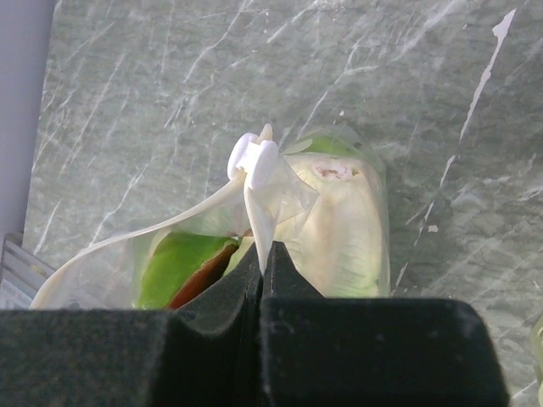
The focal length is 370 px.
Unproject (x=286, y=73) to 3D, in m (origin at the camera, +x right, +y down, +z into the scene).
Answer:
(0.014, -0.123, 0.347)

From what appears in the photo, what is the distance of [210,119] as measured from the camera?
38.9 cm

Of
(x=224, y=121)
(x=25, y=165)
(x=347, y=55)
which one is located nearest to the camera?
(x=347, y=55)

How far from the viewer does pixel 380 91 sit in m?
0.313

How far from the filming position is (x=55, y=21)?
18.58 inches

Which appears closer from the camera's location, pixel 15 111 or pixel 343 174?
pixel 343 174

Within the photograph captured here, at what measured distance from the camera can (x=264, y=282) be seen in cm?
9.8

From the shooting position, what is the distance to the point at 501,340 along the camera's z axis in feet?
0.965

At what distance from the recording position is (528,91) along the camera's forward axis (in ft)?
0.875

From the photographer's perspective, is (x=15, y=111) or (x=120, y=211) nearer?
(x=120, y=211)

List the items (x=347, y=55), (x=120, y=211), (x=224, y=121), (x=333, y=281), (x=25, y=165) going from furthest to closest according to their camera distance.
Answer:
(x=25, y=165) → (x=120, y=211) → (x=224, y=121) → (x=347, y=55) → (x=333, y=281)

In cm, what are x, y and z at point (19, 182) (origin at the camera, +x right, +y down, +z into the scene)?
(-36.6, -3.0, 54.4)

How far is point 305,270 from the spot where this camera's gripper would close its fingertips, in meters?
0.042

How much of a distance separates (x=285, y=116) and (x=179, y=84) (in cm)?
13.2

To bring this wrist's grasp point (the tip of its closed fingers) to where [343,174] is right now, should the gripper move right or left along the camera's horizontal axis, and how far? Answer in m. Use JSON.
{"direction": "right", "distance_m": 0.038}

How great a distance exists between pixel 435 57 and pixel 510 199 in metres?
0.128

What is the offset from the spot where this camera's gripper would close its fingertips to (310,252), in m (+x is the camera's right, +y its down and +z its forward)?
(0.020, 0.007, 0.036)

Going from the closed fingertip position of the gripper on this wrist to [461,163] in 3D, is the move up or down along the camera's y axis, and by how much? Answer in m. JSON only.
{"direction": "up", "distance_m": 0.051}

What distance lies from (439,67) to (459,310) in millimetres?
307

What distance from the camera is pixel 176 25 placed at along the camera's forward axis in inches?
15.54

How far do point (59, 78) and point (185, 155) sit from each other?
0.222 metres

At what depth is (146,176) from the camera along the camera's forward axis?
43.7 centimetres

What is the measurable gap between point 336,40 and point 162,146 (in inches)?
8.69

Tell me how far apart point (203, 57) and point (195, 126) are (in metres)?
0.072

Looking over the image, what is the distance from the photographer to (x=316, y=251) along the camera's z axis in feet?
0.611

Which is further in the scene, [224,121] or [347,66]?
[224,121]

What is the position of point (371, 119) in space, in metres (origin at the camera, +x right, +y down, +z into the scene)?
(0.087, -0.073, 0.319)
